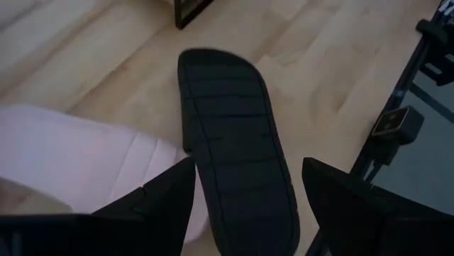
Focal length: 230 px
Operator: Which half of the photo could be discarded by mistake without losing the pink slide at pixel column 84, row 160, right or left? Return JSON.
Robot: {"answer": "right"}
Operator: If a vertical line is drawn on the image halfway between the pink slide at pixel column 84, row 160 and the sole-up black slide at pixel column 230, row 139, is the sole-up black slide at pixel column 230, row 139 to its left or right? Return JSON.
Robot: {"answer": "right"}
